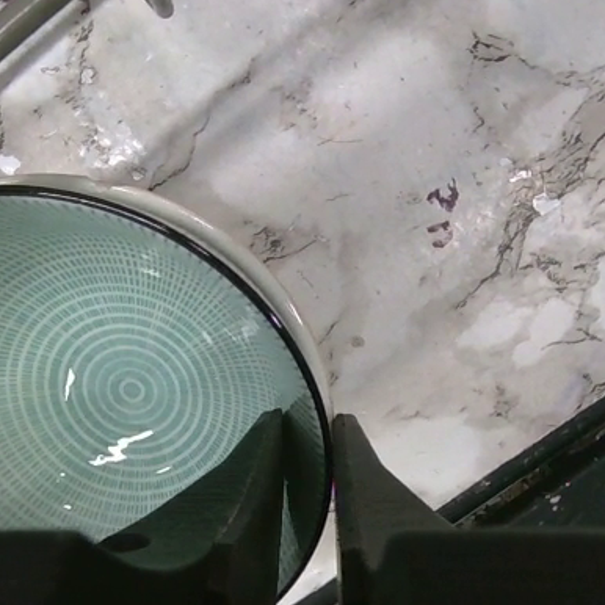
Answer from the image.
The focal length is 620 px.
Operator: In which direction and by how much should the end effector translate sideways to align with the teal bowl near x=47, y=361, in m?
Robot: Left by 0.069 metres.
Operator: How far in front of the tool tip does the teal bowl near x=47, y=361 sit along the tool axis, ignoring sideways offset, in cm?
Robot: ~1.8 centimetres.
